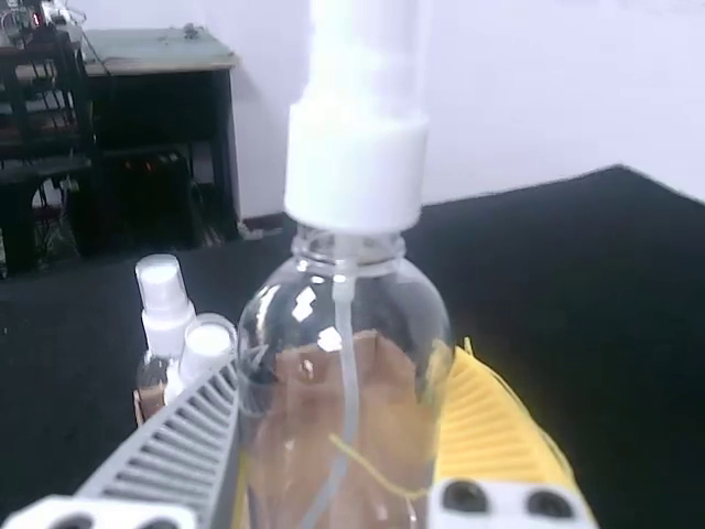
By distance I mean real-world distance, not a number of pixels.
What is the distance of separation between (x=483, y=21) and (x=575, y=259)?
2.106 ft

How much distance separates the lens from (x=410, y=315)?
94 millimetres

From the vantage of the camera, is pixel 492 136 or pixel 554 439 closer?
pixel 554 439

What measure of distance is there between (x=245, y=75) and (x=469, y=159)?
1.090 m

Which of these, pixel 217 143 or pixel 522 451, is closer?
pixel 522 451

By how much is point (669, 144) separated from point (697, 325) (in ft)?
1.347

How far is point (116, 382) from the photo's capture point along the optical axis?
1.225 ft

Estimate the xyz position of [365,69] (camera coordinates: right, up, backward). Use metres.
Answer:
(0.004, 0.028, -0.074)

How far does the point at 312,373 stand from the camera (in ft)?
0.295

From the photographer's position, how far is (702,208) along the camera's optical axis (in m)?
0.671

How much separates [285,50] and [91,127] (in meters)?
0.776

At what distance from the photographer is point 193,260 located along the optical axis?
0.531 meters

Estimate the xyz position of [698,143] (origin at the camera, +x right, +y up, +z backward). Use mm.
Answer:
(512, 166, -713)

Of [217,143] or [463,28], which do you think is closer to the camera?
[463,28]

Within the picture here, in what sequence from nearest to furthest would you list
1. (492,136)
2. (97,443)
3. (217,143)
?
(97,443), (492,136), (217,143)

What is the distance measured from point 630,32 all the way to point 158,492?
908 millimetres

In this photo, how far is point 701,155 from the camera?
71.5 cm

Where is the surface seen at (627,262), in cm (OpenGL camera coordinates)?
(31.3, -0.3, -54.8)

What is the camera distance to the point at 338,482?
0.312 feet

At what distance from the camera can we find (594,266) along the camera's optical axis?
0.541 meters

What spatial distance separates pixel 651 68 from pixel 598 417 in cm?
61.8

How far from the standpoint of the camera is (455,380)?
0.356 ft

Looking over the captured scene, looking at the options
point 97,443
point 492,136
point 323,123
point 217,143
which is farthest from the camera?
point 217,143
